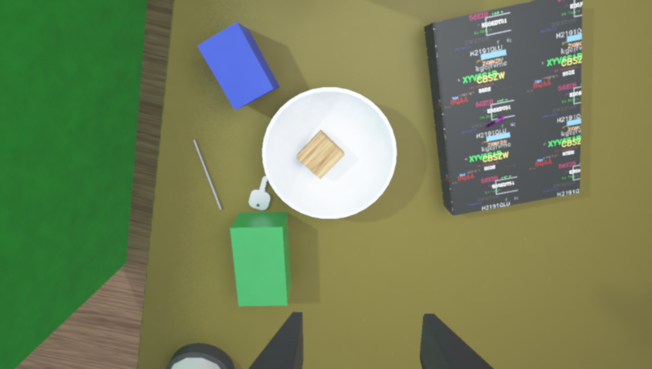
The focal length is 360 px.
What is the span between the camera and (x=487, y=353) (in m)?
0.481

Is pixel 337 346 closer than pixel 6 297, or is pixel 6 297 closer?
pixel 337 346

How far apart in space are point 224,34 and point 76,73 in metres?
0.577

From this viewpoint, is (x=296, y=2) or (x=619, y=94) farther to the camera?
(x=619, y=94)

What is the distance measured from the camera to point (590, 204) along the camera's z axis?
1.366 feet

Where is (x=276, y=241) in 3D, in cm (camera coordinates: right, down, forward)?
(-5.4, 6.1, 38.3)

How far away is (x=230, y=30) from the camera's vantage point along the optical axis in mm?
316

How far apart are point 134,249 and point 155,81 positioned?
528mm

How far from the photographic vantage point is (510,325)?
46.8cm

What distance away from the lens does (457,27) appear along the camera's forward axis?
0.330 m

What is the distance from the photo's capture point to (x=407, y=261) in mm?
440

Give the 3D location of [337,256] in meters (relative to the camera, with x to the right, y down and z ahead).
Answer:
(0.015, 0.089, 0.438)

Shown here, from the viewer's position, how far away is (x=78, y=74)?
2.364 feet

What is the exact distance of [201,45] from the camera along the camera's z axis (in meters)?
0.320

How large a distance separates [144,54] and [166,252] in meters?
0.729

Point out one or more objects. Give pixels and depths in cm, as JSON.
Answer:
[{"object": "bolt", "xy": [493, 122], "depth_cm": 35.3}, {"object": "key", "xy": [260, 196], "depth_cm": 41.0}, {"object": "bowl", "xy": [349, 133], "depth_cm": 38.8}, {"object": "book", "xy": [515, 85], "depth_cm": 34.6}, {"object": "block", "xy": [321, 154], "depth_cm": 37.3}]

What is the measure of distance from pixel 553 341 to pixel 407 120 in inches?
14.37
